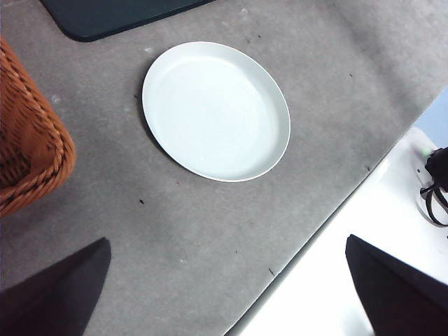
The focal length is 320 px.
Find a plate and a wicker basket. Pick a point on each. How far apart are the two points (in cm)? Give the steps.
Plate: pixel (217, 113), depth ≈ 39.4 cm
Wicker basket: pixel (38, 155), depth ≈ 27.4 cm
Difference across the image ≈ 15.9 cm
Depth difference = 39.4 - 27.4 = 12.0 cm
Straight-line distance = sqrt(difference across the image^2 + depth difference^2) = sqrt(15.9^2 + 12.0^2) = 19.9 cm
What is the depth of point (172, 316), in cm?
30.1
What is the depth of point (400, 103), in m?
0.546
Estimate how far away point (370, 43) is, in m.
0.575
